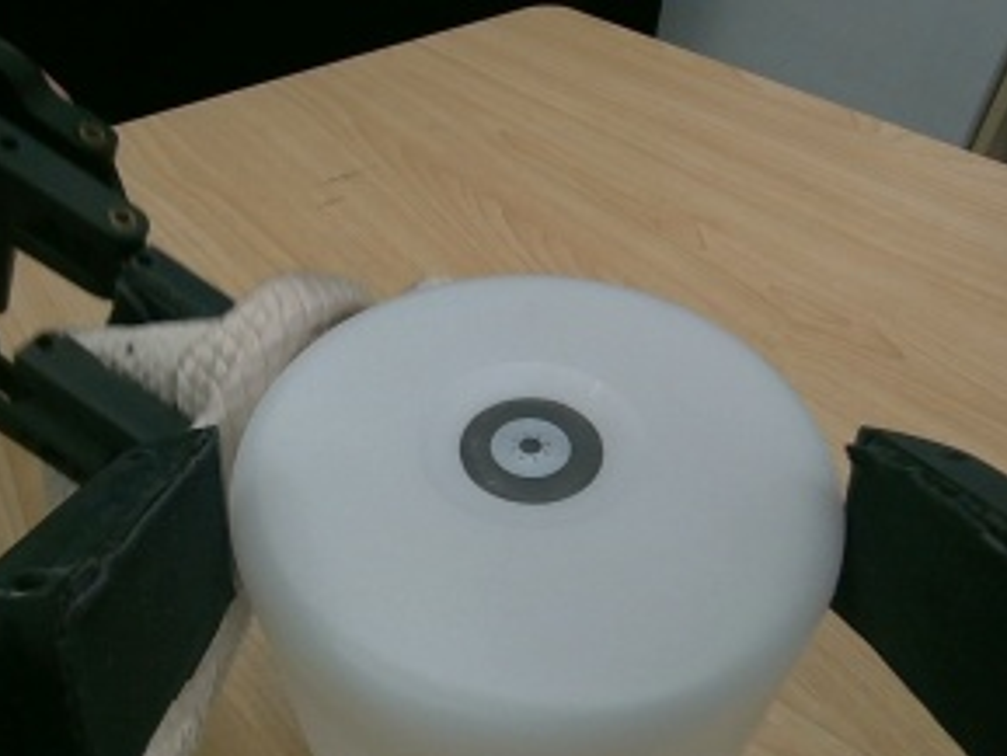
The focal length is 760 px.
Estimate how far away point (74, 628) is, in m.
0.06
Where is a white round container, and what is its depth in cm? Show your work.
Position in the image: (538, 520)
Edges: (238, 555), (838, 555)
Apparent size = 838 - 238 = 600 px
True size ≈ 6.6 cm
Depth = focal length × true size / apparent size = 760 × 6.6 / 600 = 8.4 cm
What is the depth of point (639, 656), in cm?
7.2
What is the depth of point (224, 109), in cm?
47.4
